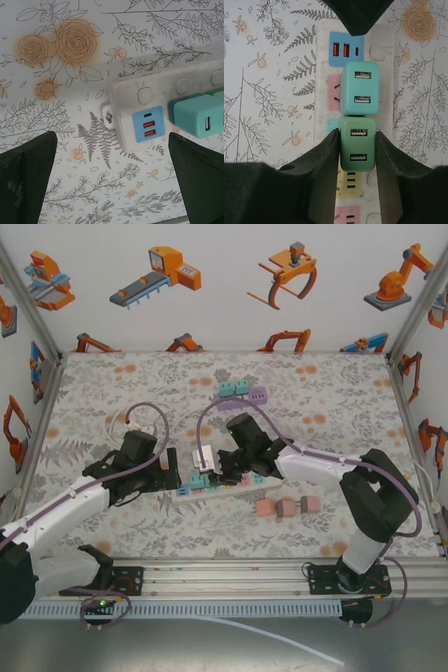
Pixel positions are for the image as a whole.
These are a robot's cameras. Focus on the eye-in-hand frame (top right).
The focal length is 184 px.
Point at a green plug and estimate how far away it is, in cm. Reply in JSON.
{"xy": [358, 144], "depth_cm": 13.2}
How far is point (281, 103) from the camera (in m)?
0.194
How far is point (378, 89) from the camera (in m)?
0.137
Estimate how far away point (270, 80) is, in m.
0.192
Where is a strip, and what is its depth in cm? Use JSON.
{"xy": [382, 42], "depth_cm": 18.5}
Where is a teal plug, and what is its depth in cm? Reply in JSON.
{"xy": [359, 87], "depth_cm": 13.3}
